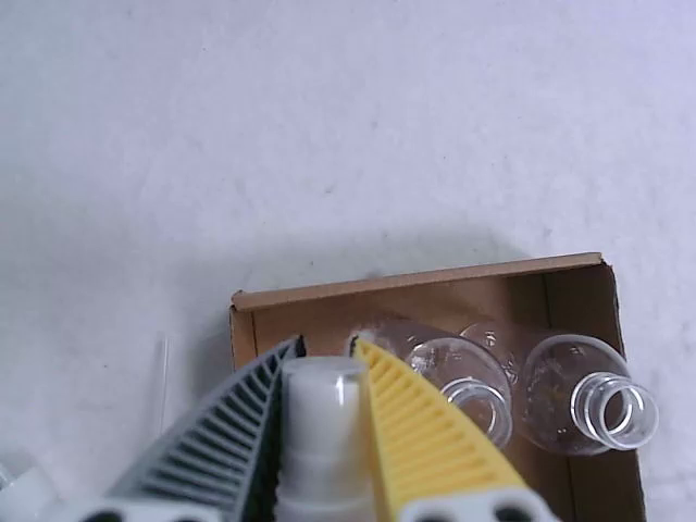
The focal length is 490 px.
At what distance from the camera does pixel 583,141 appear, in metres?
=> 0.266 metres.
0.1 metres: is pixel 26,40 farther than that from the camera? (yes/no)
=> Yes.
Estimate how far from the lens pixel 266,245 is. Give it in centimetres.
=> 24.8 centimetres.
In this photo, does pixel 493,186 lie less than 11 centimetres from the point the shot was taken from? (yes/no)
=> No.
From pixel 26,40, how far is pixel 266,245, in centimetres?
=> 15.7 centimetres.
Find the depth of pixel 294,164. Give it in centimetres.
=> 25.3 centimetres.
